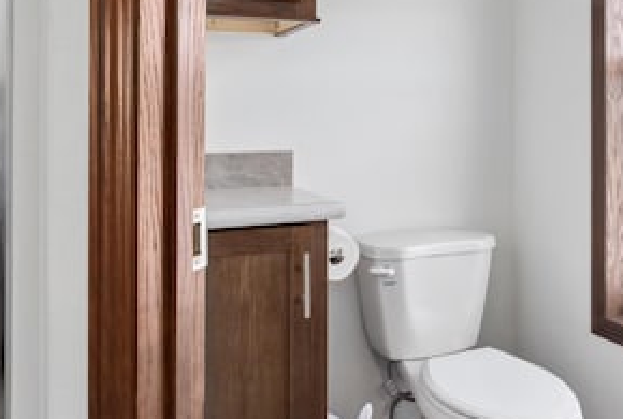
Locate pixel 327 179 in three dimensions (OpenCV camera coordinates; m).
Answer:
(0.06, -0.10, 2.03)

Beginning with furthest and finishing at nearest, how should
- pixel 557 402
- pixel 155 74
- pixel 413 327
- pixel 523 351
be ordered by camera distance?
pixel 523 351, pixel 413 327, pixel 557 402, pixel 155 74

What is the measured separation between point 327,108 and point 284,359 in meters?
0.77

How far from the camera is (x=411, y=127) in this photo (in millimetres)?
2110

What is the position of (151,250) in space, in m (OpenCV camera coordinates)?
(-0.18, 0.04, 0.78)

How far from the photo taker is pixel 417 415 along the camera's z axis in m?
2.22

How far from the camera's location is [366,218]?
6.85ft

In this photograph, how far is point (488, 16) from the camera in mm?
2151

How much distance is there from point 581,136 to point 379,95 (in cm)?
64

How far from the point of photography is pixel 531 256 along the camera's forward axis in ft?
7.21

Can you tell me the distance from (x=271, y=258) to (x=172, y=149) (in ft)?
2.73

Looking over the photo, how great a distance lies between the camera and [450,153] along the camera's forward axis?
2.17 metres

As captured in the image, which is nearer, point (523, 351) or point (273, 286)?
point (273, 286)

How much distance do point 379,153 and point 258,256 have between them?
0.68 m

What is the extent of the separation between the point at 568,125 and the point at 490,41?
418 millimetres

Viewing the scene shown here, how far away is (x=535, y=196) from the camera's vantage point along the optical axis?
2.15 m

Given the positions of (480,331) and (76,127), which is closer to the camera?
(76,127)

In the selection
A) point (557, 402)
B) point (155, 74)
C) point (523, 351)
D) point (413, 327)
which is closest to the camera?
point (155, 74)

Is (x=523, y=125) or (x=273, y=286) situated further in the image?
(x=523, y=125)

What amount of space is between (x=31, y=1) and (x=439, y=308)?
144 centimetres

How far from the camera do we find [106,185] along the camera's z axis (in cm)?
79

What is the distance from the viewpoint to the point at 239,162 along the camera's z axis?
192 centimetres

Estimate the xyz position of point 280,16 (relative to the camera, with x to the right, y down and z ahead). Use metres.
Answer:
(-0.08, -0.49, 1.62)
